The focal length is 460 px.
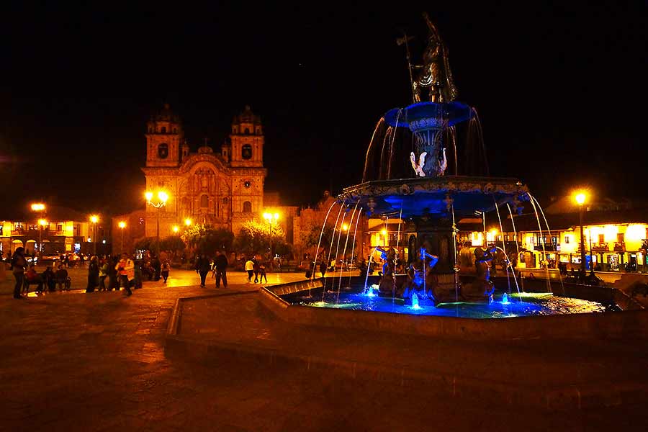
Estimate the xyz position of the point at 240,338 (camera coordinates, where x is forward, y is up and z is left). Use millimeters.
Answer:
(6926, -1825, 1254)

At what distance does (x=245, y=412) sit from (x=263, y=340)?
2372 mm

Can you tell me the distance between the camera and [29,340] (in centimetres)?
741

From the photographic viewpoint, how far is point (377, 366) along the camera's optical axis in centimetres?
518

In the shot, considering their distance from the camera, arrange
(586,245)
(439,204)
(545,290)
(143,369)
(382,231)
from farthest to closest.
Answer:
1. (382,231)
2. (586,245)
3. (545,290)
4. (439,204)
5. (143,369)

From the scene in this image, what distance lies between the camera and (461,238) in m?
47.2

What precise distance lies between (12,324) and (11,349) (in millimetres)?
2671

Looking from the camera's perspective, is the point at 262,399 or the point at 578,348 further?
the point at 578,348

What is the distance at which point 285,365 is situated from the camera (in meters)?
5.69

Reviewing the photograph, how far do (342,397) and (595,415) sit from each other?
2.30m

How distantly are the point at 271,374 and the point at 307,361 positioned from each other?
47cm

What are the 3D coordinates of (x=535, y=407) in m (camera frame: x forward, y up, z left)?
(4.28, -1.77, -1.95)

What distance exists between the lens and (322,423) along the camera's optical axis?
13.1 feet

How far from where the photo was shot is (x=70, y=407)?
4383 mm

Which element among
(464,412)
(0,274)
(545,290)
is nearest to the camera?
(464,412)

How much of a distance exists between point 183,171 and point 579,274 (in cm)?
5344

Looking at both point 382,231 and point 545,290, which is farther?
point 382,231

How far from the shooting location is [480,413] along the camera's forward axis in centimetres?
420

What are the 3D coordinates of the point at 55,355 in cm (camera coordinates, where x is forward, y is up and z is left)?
(638, -192, 371)

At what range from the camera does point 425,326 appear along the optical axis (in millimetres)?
6828

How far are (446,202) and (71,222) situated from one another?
201 ft

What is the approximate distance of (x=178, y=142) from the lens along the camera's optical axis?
64.0 metres
